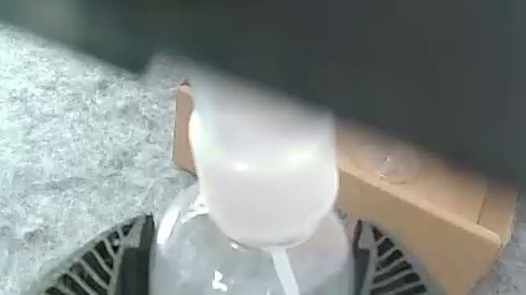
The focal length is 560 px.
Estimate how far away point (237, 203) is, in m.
0.098
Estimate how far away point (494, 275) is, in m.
0.268
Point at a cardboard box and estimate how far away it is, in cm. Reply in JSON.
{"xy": [452, 216], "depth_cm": 22.3}
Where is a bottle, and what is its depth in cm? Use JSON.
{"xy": [251, 265], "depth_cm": 10.8}
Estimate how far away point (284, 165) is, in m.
0.092
